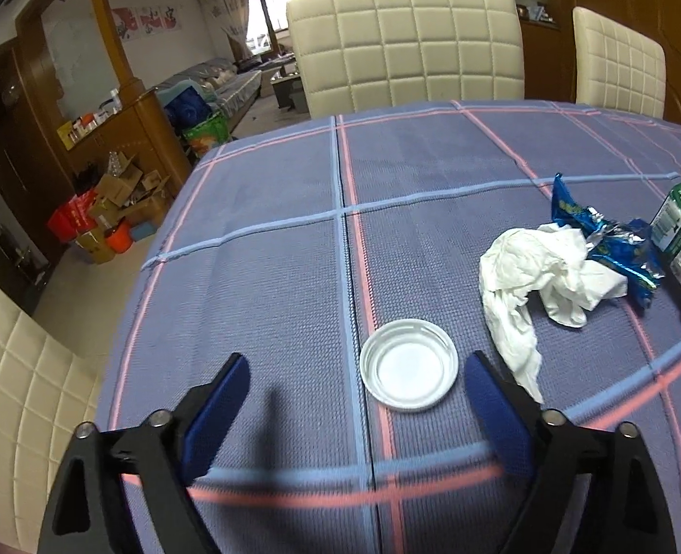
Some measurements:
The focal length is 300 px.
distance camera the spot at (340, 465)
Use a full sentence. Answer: The spot at (340, 465) has a depth from the camera of 10.2 centimeters.
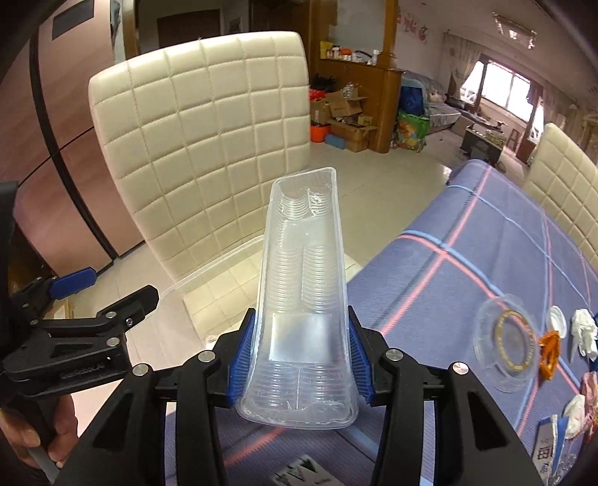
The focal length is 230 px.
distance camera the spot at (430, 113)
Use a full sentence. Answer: The spot at (430, 113) has a depth from the camera of 232.1 centimeters.
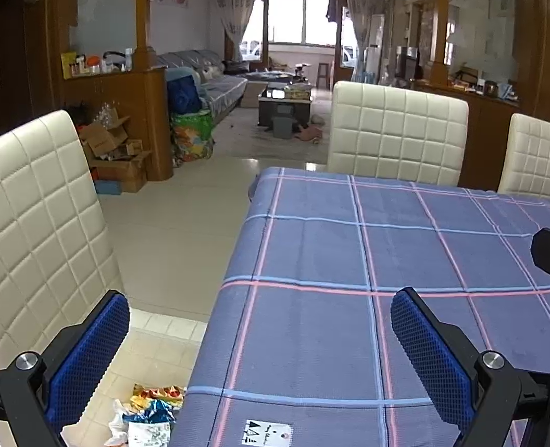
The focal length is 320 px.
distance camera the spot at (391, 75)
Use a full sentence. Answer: The spot at (391, 75) has a depth from the camera of 449.1 centimeters.
